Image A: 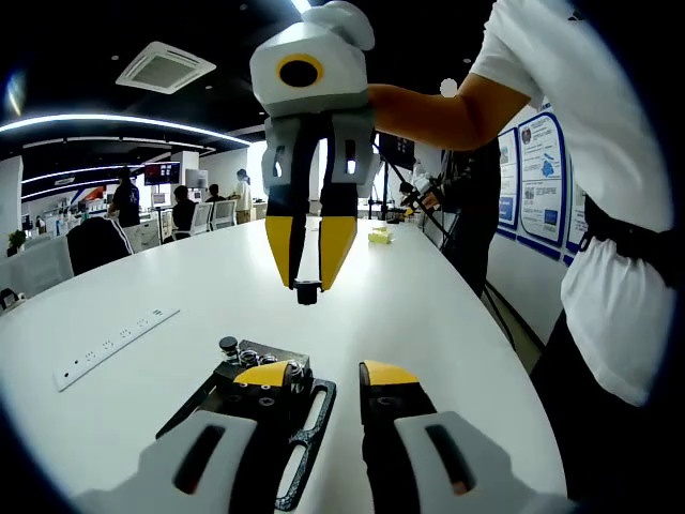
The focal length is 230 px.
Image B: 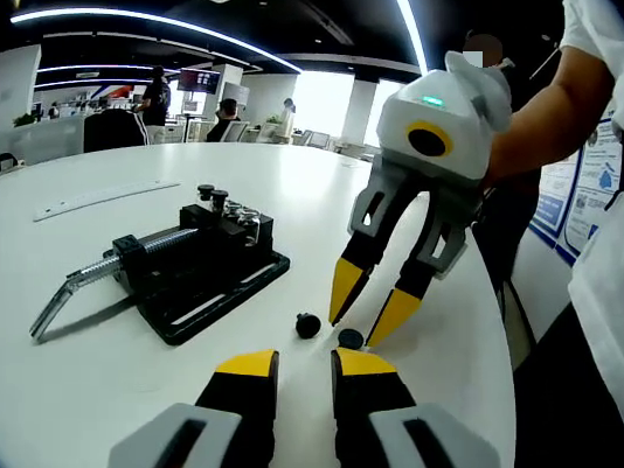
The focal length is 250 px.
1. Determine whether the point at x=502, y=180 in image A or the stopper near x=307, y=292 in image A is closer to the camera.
The stopper near x=307, y=292 in image A.
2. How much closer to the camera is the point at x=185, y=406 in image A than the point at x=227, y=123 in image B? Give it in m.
2.322 m.
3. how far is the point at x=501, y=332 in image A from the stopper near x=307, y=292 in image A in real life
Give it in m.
Approximately 0.355 m.
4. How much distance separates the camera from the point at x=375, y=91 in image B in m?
Approximately 4.808 m.
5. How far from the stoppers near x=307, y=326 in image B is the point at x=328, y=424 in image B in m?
Approximately 0.074 m.
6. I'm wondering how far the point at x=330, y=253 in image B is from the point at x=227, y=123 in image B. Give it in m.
Approximately 2.709 m.
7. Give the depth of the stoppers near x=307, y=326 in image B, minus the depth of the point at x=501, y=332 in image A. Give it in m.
-0.123 m.
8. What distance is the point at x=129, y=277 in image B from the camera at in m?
Approximately 0.140 m.
